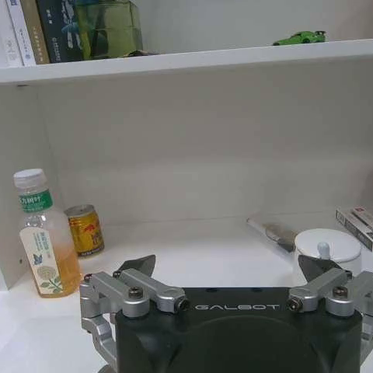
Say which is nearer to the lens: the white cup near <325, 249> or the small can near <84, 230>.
the white cup
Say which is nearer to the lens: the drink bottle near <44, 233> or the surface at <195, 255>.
the drink bottle near <44, 233>
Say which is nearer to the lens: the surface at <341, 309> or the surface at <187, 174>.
the surface at <341, 309>
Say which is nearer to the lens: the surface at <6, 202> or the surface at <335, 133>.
the surface at <6, 202>
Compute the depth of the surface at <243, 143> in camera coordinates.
26.2 inches
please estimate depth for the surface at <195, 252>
23.5 inches
